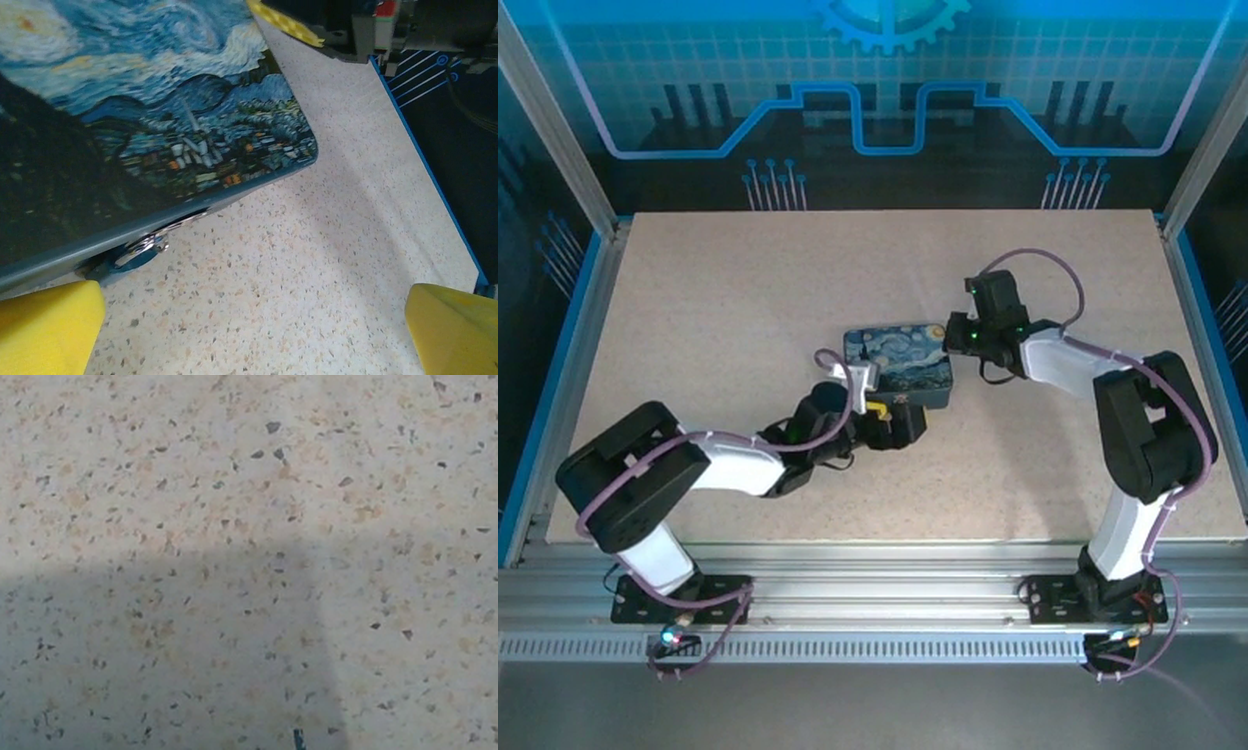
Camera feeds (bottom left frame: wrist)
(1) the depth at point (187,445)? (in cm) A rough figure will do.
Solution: 21 cm.
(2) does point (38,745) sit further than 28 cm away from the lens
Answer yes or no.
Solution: No.
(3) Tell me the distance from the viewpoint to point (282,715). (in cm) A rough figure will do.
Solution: 17 cm.
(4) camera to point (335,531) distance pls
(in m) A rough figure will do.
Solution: 0.18 m.
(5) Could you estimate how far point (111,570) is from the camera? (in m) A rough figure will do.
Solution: 0.21 m.
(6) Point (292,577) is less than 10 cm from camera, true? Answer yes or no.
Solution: No.
